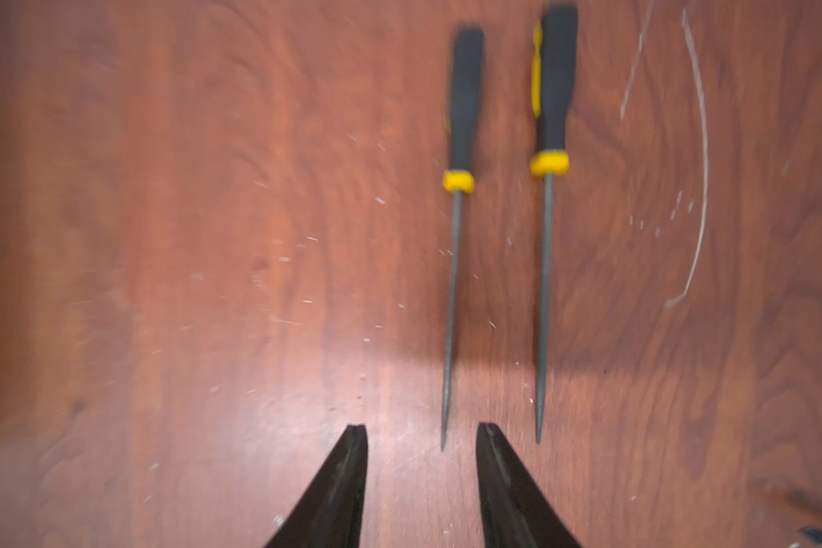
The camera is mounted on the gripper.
left or right of the gripper, the screwdriver at <555, 33>?

right

What distance separates the screwdriver at <555, 33> from the camera, in centimeters? No need to be exact.

12

Using the camera on the wrist, should the hand be nudged up or down to point right at the screwdriver at <555, 33>?

up

